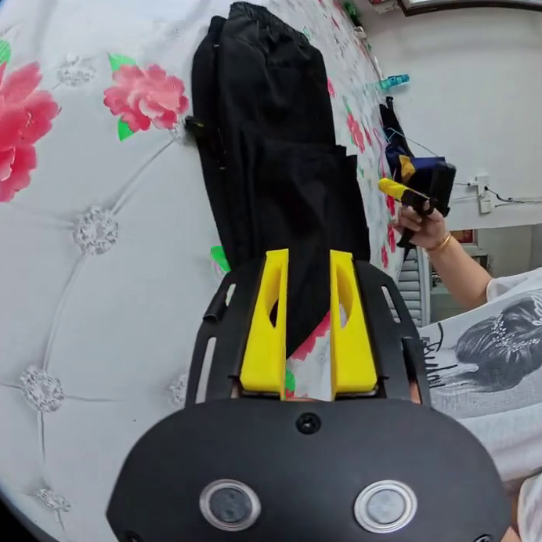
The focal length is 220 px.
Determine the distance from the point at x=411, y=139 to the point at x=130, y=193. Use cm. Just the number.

159.4

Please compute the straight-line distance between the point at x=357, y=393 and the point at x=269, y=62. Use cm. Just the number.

30.2

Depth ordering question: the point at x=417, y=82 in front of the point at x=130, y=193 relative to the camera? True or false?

false

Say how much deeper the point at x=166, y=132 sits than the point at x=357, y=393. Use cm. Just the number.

8.8

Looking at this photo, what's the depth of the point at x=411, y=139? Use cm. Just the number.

107.7

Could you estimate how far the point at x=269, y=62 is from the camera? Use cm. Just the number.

18.2

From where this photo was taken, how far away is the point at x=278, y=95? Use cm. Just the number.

19.9

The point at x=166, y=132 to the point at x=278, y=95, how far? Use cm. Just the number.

13.4

